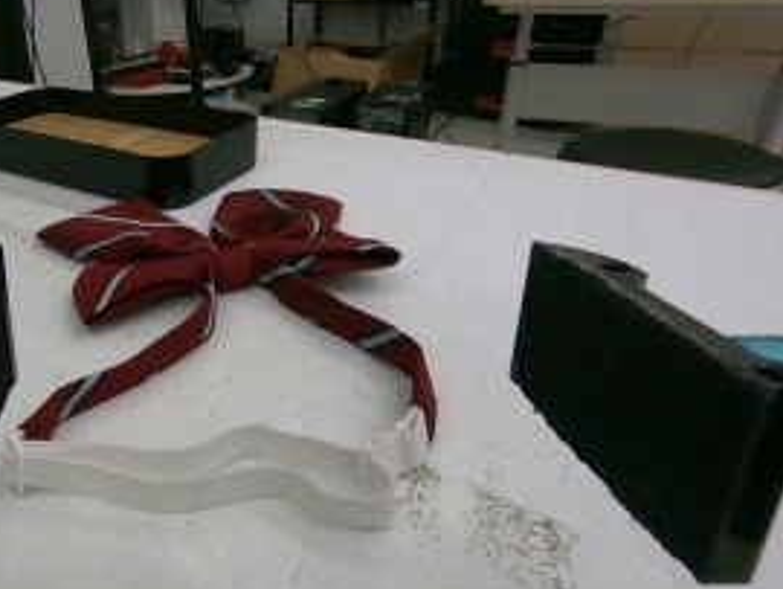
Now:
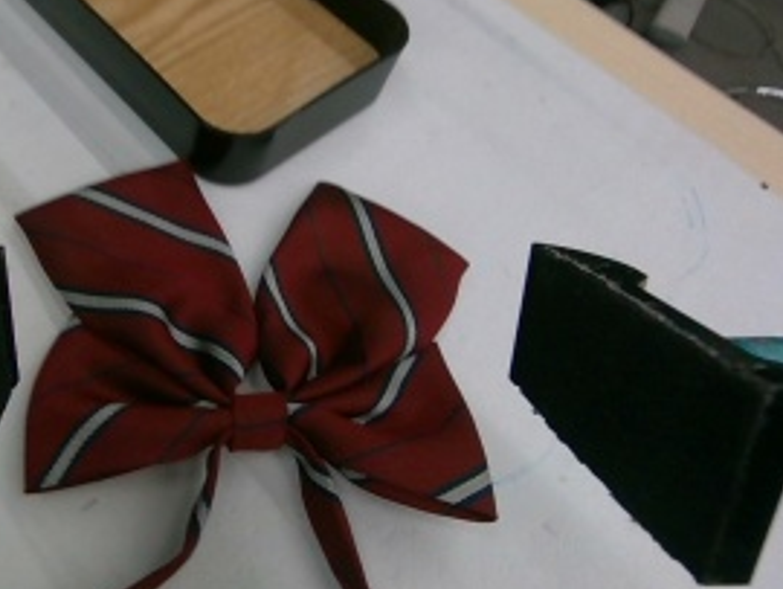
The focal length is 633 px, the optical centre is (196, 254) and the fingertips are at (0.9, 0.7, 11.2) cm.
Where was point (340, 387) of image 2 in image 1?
[278, 237]
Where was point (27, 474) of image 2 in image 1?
[81, 313]
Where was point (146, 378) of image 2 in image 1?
[148, 261]
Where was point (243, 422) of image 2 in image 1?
[221, 257]
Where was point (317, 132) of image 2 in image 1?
[221, 173]
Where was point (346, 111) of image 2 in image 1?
[236, 163]
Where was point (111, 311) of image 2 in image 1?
[115, 243]
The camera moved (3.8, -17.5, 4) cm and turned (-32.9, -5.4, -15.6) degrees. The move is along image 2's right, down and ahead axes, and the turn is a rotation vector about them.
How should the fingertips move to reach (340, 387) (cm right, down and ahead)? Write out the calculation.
Match in image 1: (278, 237)
Lens distortion: small
Without the rotation = (278, 237) rotated by (32.9, 5.4, 15.6) degrees = (423, -138)
Disparity in y = -138 - 387 = -525 px
Pixels from centre = -138 - 254 = -392 px
Depth = (focal length * move down - pixels from centre * move ahead) / disparity = (633 * (-17.5) - (-392) * 4) / (-525) = (-11077.5 - (-1568)) / (-525) = -9509.5 / (-525) = 18.1 cm
Right of the camera = (x - centre x) * depth / focal length = (340 - 196) * 18.1 / 633 = 4.1 cm
Down from the camera = (y - centre y) * depth / focal length = (387 - 254) * 18.1 / 633 = 3.8 cm
Offset = (right, down, depth) - fingertips = (4.1, 3.8, 18.1) - (0.9, 0.7, 11.2) = (3.2, 3.1, 6.9) cm
Would closing now pinch that exact spot? no
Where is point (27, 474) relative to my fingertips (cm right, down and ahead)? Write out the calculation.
Match in image 1: (81, 313)
Lens distortion: small
Without the rotation = (81, 313) rotated by (32.9, 5.4, 15.6) degrees = (173, -101)
Disparity in y = -101 - 474 = -575 px
Pixels from centre = -101 - 254 = -355 px
Depth = (focal length * move down - pixels from centre * move ahead) / disparity = (633 * (-17.5) - (-355) * 4) / (-575) = (-11077.5 - (-1420)) / (-575) = -9657.5 / (-575) = 16.8 cm
Right of the camera = (x - centre x) * depth / focal length = (27 - 196) * 16.8 / 633 = -4.5 cm
Down from the camera = (y - centre y) * depth / focal length = (474 - 254) * 16.8 / 633 = 5.8 cm
Offset = (right, down, depth) - fingertips = (-4.5, 5.8, 16.8) - (0.9, 0.7, 11.2) = (-5.4, 5.1, 5.6) cm
Would closing now pinch that exact spot? no
